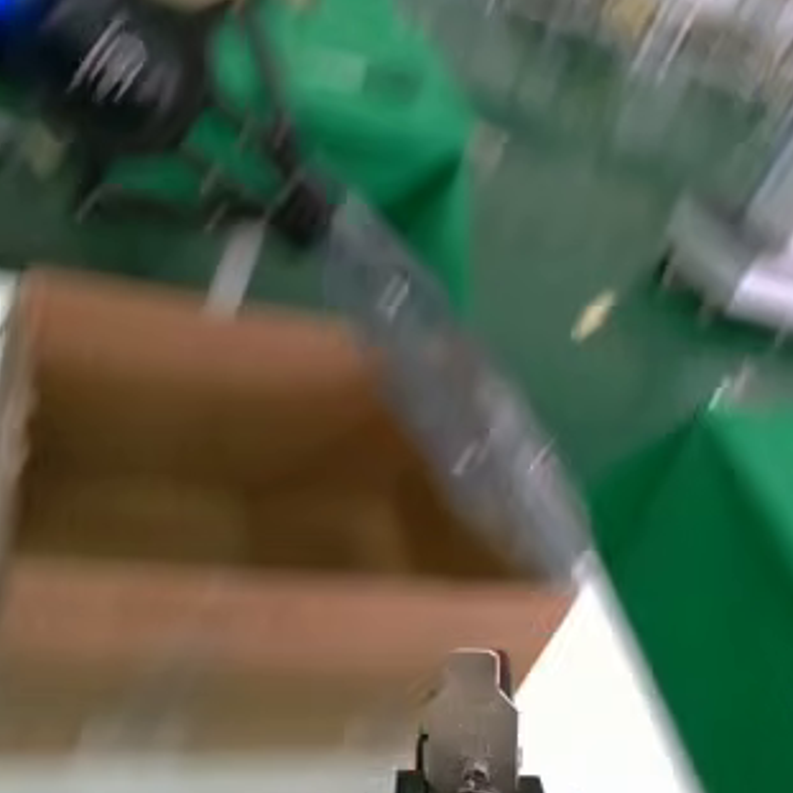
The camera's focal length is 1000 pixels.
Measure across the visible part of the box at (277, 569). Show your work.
Real size ≈ 28.3 cm
Opposite edges: (268, 752), (290, 311)
Size in pixels = √((290 − 268)² + (752 − 311)²) = 442 px
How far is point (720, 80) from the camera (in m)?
5.578
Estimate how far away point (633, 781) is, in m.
0.694
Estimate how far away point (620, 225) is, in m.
3.515
